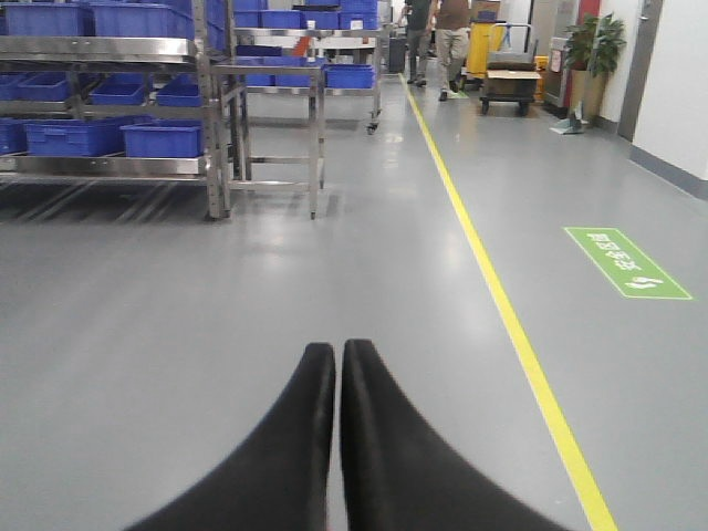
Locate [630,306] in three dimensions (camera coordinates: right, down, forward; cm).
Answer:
(108.8, 24.6, 210.1)

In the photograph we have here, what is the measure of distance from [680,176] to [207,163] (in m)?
2.944

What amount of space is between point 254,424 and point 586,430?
88.3cm

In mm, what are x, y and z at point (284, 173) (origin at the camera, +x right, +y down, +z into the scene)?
(-392, -468, 3707)

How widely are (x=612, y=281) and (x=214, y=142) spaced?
6.306ft

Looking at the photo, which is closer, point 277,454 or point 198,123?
point 277,454

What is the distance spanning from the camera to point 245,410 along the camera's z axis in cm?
151.8

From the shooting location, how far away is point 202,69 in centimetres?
254.4

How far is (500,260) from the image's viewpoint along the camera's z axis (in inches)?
97.09

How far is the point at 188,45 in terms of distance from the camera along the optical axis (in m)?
2.469

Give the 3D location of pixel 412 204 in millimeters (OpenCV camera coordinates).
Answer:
(401, -221, 3177)

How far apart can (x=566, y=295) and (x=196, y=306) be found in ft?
4.709

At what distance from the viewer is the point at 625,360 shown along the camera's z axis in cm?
178.1

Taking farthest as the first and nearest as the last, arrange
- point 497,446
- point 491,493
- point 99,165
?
point 99,165
point 497,446
point 491,493

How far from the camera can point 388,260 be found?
2.447 meters

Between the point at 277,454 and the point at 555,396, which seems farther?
the point at 555,396

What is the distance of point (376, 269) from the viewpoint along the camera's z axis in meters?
2.371

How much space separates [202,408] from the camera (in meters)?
1.523

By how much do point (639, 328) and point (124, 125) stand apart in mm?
2526

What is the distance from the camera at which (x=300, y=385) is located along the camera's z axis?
9.6 cm

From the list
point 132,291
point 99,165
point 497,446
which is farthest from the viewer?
point 99,165

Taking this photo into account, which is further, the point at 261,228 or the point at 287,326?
the point at 261,228

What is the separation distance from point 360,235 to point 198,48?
3.779ft
